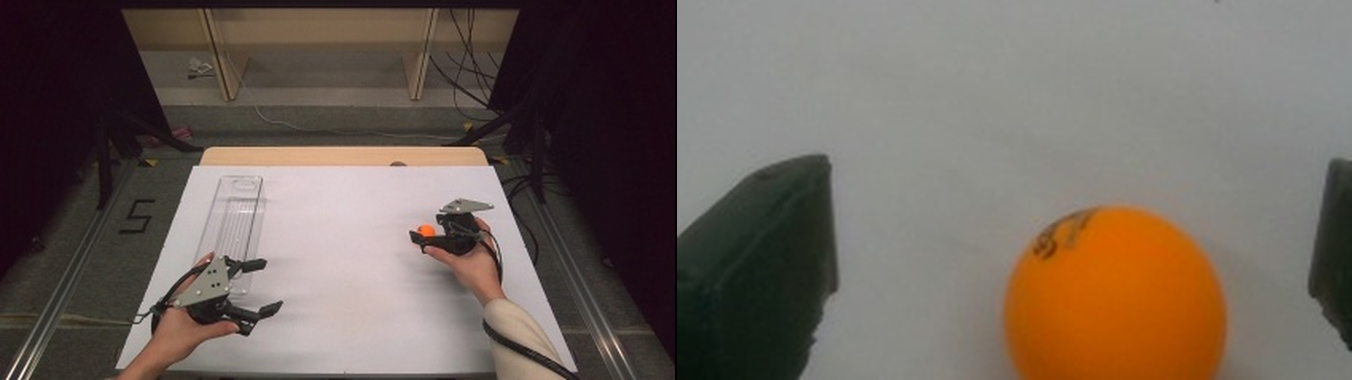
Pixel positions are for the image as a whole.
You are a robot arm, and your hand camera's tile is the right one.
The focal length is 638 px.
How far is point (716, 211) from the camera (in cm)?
7.8
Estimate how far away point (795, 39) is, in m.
0.198
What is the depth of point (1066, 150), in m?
0.169
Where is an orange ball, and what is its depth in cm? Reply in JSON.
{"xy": [1114, 317], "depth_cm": 10.6}
